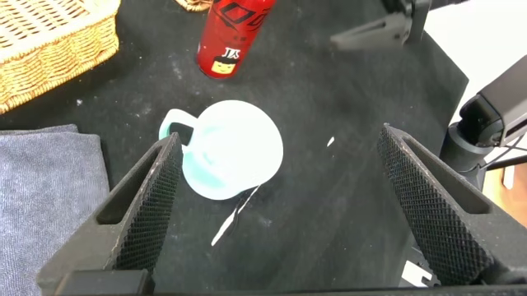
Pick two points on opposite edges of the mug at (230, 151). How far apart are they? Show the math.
Actual span: about 7.4 cm
Edge pixels: (204, 111), (252, 186)
Span in the image = sqrt((252 - 204)^2 + (186 - 111)^2) = 89 px
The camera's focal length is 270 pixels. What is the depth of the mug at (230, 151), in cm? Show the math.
Depth = focal length * actual span / span in the image = 270 * 7.4 / 89 = 22.4 cm
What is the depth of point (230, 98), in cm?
35.0
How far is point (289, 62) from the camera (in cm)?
42.1
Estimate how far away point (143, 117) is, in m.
0.29
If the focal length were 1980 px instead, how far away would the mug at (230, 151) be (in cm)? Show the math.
Depth = focal length * actual span / span in the image = 1980 * 7.4 / 89 = 164.6 cm
